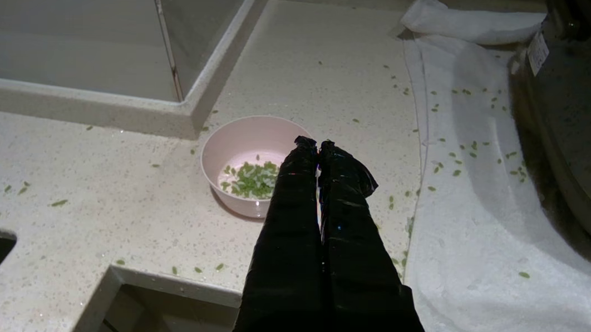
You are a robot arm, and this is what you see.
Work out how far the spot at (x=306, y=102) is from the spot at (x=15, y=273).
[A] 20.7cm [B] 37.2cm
[B] 37.2cm
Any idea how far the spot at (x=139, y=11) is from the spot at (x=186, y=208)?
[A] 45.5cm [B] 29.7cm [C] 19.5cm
[C] 19.5cm
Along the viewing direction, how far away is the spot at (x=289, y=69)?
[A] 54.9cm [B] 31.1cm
[A] 54.9cm
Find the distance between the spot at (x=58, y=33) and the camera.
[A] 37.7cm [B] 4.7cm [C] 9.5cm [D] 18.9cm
[A] 37.7cm
